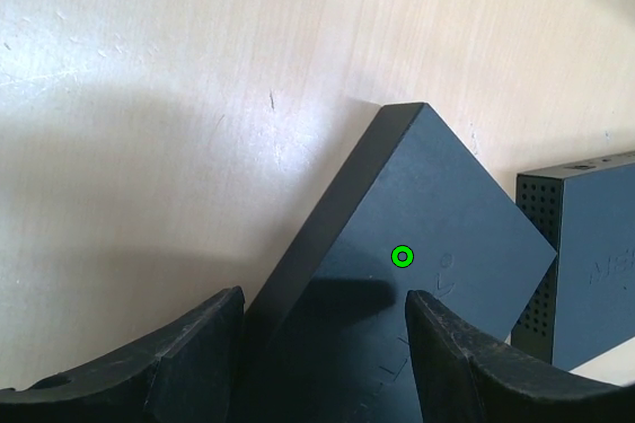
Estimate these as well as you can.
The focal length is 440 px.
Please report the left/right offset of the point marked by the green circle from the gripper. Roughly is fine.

1 in right.

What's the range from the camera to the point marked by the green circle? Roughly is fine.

Approximately 6 in.

